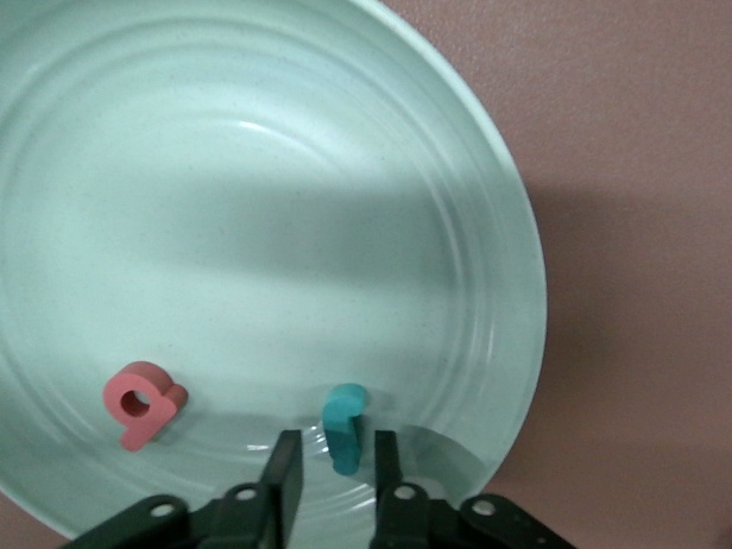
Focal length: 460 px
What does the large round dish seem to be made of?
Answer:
It looks like it is made of plastic.
How far is the point at (176, 542) from where the picture was taken?
Answer:
0.104 m.
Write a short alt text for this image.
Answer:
Gripper poised around a small teal piece on a round mint-green plate, with a red piece nearby.
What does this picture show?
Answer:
A black two-fingered gripper reaches over a pale green plate that holds a small red piece and a small teal piece, on a brownish-pink surface.
